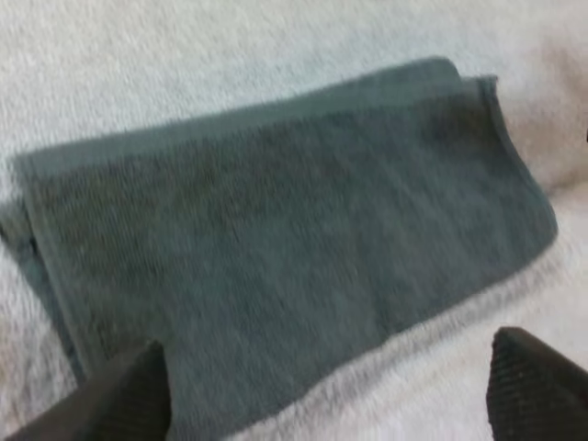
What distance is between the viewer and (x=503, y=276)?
350 mm

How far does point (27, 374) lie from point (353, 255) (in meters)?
0.160

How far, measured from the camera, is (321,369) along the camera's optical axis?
0.902 ft

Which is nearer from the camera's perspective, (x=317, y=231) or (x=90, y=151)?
(x=90, y=151)

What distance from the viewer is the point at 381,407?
0.288m

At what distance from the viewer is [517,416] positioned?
8.8 cm

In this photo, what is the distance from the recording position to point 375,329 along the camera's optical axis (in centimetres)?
29.4

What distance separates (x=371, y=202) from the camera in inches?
12.22

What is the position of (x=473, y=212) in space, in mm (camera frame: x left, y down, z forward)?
(-103, -11, 347)

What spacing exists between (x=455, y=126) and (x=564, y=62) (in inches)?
5.73

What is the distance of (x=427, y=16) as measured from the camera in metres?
0.363

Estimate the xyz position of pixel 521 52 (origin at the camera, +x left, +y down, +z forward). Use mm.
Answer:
(-154, -128, 405)

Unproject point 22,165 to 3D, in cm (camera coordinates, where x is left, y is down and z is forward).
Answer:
(11.4, -2.6, 22.7)

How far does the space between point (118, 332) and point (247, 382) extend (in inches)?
2.45

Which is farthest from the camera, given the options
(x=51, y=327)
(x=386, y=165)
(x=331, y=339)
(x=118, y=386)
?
(x=386, y=165)

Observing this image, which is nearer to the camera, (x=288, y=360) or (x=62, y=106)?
(x=62, y=106)

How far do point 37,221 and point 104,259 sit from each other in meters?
0.030

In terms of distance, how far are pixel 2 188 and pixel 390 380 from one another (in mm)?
203

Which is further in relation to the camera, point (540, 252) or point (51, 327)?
point (540, 252)

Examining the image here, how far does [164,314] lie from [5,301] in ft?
0.201

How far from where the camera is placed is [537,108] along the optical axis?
1.315 feet

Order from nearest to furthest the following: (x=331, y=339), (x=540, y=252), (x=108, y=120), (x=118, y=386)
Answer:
(x=118, y=386)
(x=108, y=120)
(x=331, y=339)
(x=540, y=252)

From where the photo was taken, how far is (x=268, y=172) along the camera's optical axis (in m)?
0.282
